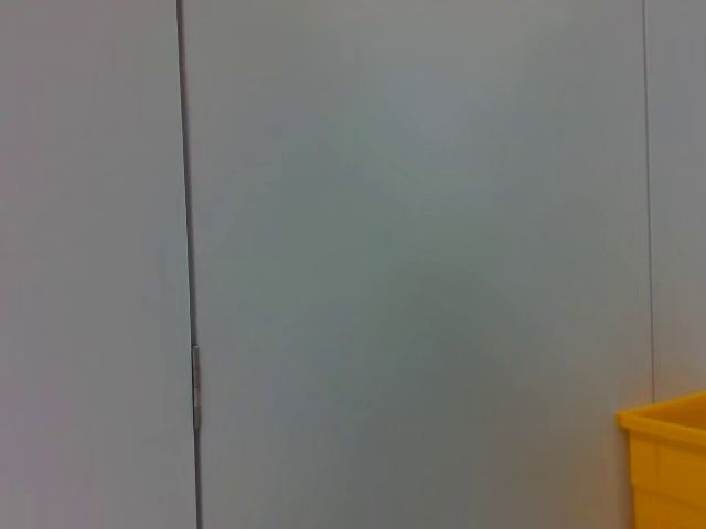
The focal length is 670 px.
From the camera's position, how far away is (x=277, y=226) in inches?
15.66

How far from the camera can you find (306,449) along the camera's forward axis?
40.9 cm

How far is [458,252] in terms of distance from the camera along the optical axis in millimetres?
468

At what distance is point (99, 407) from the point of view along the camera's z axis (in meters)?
0.349

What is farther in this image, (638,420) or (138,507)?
(638,420)

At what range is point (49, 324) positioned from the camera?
13.26 inches

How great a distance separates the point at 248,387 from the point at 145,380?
0.059m

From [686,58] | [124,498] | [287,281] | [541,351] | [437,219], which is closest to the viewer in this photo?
[124,498]

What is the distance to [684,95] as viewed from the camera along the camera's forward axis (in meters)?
0.601

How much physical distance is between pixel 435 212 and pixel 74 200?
22.9cm

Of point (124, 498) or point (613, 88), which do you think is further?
point (613, 88)

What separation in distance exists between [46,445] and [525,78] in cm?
39.7

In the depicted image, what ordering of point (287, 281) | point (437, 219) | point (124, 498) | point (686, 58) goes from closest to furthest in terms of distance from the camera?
1. point (124, 498)
2. point (287, 281)
3. point (437, 219)
4. point (686, 58)

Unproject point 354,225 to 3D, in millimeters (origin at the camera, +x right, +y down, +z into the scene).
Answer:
(6, -27, 425)

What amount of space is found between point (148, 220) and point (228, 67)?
0.099 meters

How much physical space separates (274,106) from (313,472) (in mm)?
222

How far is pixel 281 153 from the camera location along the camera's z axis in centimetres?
39.9

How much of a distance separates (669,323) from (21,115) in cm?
52.7

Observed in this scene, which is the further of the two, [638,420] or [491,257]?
[638,420]

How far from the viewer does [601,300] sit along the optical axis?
54.5cm

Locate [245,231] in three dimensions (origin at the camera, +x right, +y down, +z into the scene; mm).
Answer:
(-58, -21, 388)

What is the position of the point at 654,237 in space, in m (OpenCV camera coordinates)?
(0.265, -0.026, 0.581)

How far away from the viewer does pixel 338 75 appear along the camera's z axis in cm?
41.8
